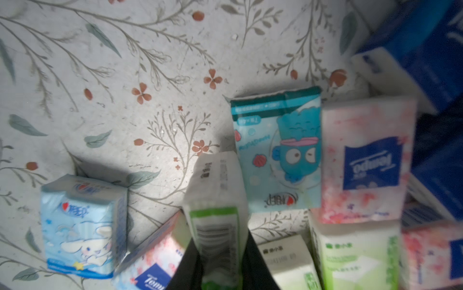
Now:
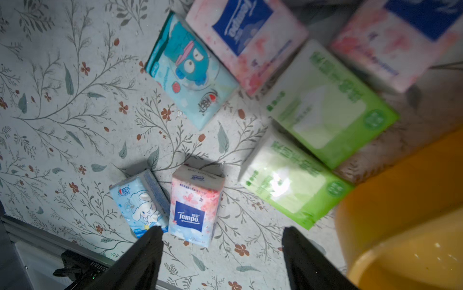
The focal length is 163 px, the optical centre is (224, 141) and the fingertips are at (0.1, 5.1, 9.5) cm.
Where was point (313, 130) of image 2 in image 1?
[345, 284]
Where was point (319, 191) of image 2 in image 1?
out of view
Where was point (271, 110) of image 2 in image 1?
[329, 248]
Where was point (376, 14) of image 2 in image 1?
[442, 242]
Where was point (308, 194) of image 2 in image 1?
out of view
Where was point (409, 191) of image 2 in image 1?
out of view
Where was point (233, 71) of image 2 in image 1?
[327, 196]
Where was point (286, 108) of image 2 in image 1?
[342, 256]
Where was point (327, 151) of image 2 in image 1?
out of view
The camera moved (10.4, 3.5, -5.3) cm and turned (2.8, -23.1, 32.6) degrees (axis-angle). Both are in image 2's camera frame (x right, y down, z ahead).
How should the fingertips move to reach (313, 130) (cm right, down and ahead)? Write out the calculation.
Match in image 1: (345, 284)
Lens distortion: small
Without the rotation = (345, 284) rotated by (-2.8, 23.1, -32.6) degrees = (665, 229)
Shift in x = 665 − 313 = 352 px
Pixels from centre = 665 − 224 = 441 px
Depth = (focal length × move right − pixels from centre × move ahead) / shift = (163 × 10.4 − 441 × (-5.3)) / 352 = (1695.2 − (-2337.3)) / 352 = 4032.5 / 352 = 11.5 cm
Right of the camera = (x − centre x) × depth / focal length = (313 − 224) × 11.5 / 163 = 6.3 cm
Down from the camera = (y − centre y) × depth / focal length = (130 − 141) × 11.5 / 163 = -0.8 cm
From the fingertips = (right, down, depth) − fingertips = (6.3, -0.8, 11.5) − (0.1, 5.1, 9.5) = (6.2, -5.9, 2.0) cm
Between the fingers? no
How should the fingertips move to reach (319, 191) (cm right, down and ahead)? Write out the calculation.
Match in image 1: out of view, so can't triangulate
Depth by eye ≈ 12.9 cm
Right of the camera ≈ 7.6 cm
Down from the camera ≈ 3.7 cm
From the fingertips = (right, down, depth) − fingertips = (7.6, 3.7, 12.9) − (0.1, 5.1, 9.5) = (7.5, -1.4, 3.4) cm
Between the fingers? no
